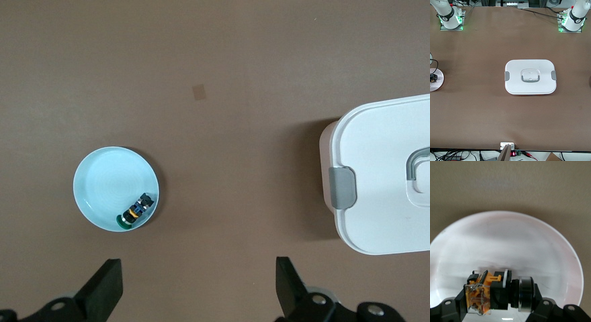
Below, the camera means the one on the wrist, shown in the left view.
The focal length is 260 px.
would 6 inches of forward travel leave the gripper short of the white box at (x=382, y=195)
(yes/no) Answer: Yes.
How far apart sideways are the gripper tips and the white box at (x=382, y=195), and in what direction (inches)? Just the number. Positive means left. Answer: -10.1
